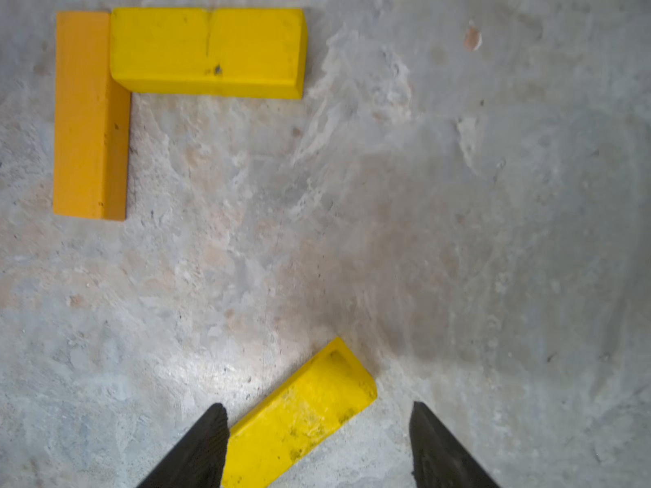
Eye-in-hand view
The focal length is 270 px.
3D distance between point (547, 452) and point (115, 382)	0.235 metres
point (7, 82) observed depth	0.154 metres
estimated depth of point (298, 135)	0.140 metres
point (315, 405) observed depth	0.127 metres
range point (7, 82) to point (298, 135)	0.174 metres
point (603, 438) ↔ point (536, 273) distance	0.081 metres
